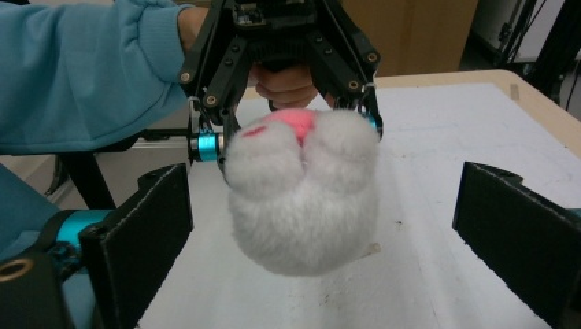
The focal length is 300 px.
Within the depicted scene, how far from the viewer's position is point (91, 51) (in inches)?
11.30

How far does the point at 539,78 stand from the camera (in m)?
1.149

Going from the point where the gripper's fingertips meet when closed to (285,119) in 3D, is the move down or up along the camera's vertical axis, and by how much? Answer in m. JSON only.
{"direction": "up", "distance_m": 0.019}

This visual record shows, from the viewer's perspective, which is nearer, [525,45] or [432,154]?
[432,154]

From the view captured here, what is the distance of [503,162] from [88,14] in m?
0.491

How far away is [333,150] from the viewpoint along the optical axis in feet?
0.256

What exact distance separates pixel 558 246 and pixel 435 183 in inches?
12.49

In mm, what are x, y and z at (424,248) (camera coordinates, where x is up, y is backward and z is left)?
(-83, -290, -131)

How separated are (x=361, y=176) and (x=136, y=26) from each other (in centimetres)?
28.4

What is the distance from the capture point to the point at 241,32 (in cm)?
17.4

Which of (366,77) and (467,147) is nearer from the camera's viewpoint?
(366,77)

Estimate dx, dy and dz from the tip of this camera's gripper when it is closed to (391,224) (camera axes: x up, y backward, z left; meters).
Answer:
(-0.057, -0.203, -0.098)

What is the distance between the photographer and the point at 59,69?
29.4cm

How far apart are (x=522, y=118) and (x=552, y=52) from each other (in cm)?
94.1

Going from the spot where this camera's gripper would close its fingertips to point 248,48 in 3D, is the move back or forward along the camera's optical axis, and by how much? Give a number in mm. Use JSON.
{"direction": "forward", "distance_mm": 61}

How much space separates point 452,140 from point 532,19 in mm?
1040

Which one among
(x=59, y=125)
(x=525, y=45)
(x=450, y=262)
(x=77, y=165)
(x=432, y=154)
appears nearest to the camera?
(x=450, y=262)

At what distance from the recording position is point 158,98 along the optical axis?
0.309 m

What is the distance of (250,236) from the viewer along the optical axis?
78 mm

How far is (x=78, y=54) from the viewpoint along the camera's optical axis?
0.286m

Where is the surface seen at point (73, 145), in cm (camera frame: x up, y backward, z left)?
(2.0, -33.1, 24.3)

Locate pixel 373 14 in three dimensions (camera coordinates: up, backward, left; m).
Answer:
(0.857, -1.699, -0.475)

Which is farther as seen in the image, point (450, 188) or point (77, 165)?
point (77, 165)

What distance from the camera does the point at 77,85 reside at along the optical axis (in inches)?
11.66

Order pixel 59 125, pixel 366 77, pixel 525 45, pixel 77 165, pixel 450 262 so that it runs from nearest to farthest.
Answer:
1. pixel 366 77
2. pixel 450 262
3. pixel 59 125
4. pixel 77 165
5. pixel 525 45

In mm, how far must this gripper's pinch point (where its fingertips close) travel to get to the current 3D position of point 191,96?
90

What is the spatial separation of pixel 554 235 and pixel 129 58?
0.323 meters
